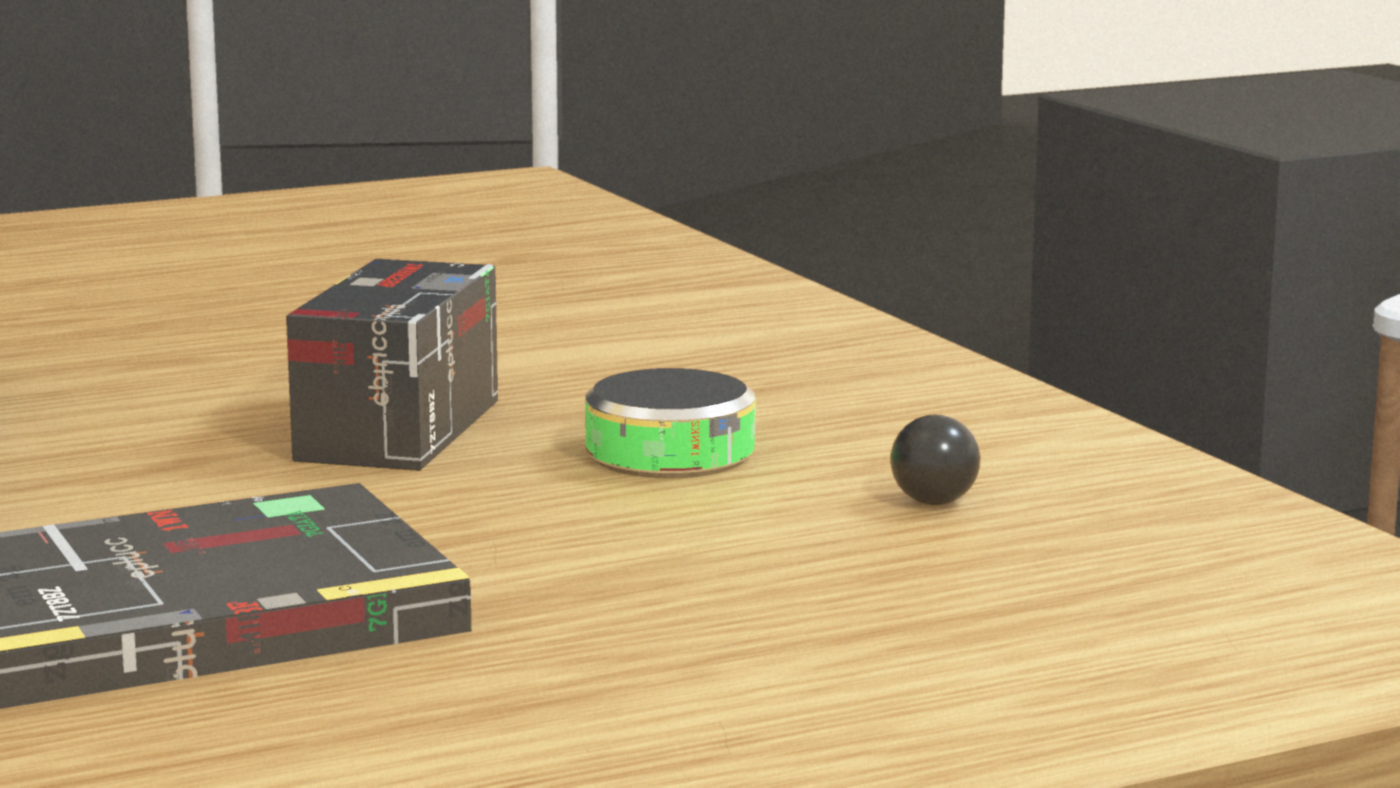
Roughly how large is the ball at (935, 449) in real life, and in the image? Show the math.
Real size ≈ 4.2 cm
Edge pixels: (935, 414), (935, 504)
Apparent size = 504 − 414 = 90 px
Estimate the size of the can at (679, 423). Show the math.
Real size ≈ 8.3 cm
Edge pixels: (585, 423), (754, 423)
Apparent size = 754 − 585 = 169 px
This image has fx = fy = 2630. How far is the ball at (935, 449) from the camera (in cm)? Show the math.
Distance = focal length × real size / apparent size = 2630 × 4.2 / 90 = 122.7 cm
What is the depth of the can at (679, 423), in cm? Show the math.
Distance = focal length × real size / apparent size = 2630 × 8.3 / 169 = 129.2 cm
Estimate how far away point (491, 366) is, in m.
1.398
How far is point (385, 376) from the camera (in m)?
1.286
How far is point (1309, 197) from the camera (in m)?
3.287
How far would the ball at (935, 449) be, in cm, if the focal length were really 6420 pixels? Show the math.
Distance = focal length × real size / apparent size = 6420 × 4.2 / 90 = 299.6 cm
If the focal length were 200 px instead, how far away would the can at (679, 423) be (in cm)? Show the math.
Distance = focal length × real size / apparent size = 200 × 8.3 / 169 = 9.8 cm
